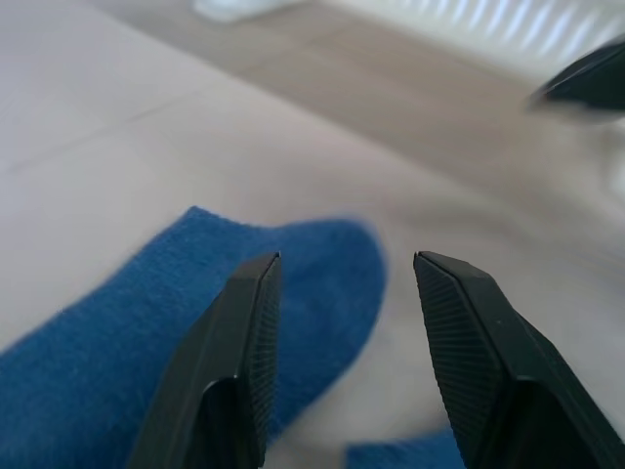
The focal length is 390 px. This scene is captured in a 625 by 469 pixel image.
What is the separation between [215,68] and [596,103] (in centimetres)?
22.3

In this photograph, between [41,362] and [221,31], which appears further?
[221,31]

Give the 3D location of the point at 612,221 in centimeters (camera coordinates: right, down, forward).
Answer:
(16.1, -0.8, 20.2)

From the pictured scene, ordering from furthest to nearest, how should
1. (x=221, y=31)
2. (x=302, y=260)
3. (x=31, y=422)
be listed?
(x=221, y=31) > (x=302, y=260) > (x=31, y=422)

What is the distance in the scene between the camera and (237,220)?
0.165 metres

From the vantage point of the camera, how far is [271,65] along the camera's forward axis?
27.8 cm

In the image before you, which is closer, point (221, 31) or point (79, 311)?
point (79, 311)

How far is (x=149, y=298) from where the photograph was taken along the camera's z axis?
0.440ft

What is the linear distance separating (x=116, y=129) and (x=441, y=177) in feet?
0.580

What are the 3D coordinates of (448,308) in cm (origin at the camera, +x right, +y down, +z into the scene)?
(2.8, 1.5, 7.8)

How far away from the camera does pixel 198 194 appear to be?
0.174 meters

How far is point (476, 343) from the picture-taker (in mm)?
66

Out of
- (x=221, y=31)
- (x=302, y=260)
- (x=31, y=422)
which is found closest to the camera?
(x=31, y=422)

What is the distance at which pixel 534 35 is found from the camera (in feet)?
1.050

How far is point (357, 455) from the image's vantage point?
0.107 meters

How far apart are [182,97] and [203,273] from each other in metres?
0.139

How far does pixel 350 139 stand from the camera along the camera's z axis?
223 millimetres

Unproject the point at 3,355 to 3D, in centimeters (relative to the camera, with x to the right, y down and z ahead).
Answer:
(-9.4, 3.6, 11.5)

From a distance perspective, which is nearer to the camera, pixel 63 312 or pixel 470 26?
pixel 63 312

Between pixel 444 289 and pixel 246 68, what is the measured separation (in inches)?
9.46

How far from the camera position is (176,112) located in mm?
222

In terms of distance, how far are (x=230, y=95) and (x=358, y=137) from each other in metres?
0.086
